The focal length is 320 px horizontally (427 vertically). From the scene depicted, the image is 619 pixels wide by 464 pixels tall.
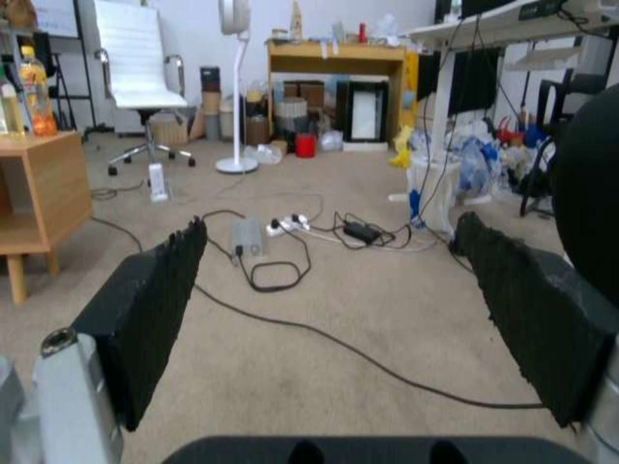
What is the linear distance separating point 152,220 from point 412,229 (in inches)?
52.27

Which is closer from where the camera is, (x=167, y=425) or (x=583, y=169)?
(x=583, y=169)

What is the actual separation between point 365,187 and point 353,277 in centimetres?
104.8

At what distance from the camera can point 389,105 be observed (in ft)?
11.080

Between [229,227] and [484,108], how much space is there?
3.426 metres

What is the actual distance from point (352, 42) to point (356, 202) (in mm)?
1820

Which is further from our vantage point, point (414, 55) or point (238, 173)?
point (414, 55)

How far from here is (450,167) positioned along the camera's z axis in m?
1.481

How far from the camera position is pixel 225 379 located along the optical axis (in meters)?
0.791

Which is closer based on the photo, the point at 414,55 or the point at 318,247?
the point at 318,247

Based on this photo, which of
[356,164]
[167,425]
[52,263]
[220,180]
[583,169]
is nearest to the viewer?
[583,169]

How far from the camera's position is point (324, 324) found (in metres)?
0.976

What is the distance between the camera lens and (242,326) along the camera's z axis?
0.960 metres

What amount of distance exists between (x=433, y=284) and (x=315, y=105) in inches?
113.65

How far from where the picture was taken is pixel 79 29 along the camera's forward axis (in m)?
3.300

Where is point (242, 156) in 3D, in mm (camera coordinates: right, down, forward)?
(-559, -443, 2591)

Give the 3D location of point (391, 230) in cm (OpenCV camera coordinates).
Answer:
(40.8, 0.9, 158.4)

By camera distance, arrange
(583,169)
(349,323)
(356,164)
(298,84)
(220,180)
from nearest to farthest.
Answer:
(583,169) → (349,323) → (220,180) → (356,164) → (298,84)

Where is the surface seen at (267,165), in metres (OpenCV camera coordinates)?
(-0.346, -0.388, 2.592)

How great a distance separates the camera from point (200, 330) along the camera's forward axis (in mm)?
934

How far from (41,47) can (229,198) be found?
7.024 ft

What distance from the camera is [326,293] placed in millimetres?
1112

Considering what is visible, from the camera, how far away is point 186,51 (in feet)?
11.571
